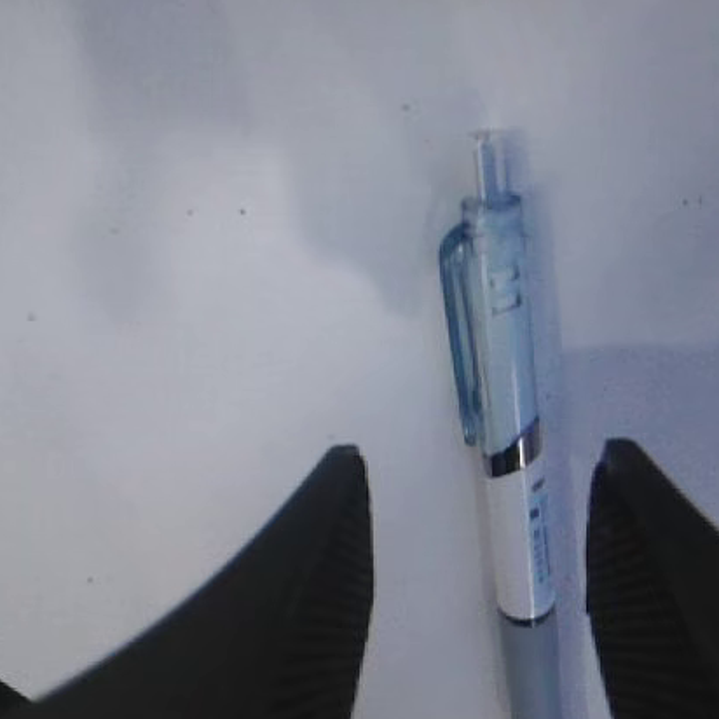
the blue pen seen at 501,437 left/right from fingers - right 0.2 in
